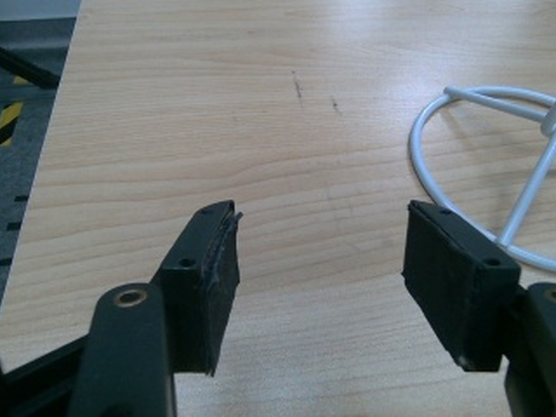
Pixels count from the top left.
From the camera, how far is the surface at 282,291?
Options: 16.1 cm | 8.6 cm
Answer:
16.1 cm
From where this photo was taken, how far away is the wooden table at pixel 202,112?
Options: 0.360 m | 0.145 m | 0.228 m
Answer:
0.228 m
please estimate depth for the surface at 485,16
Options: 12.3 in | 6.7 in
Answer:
12.3 in
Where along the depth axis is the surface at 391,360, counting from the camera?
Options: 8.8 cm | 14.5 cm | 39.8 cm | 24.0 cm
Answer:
14.5 cm
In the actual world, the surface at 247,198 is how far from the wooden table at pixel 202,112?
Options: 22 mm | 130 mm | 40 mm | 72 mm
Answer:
72 mm
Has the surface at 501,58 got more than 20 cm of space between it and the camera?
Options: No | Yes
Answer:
Yes
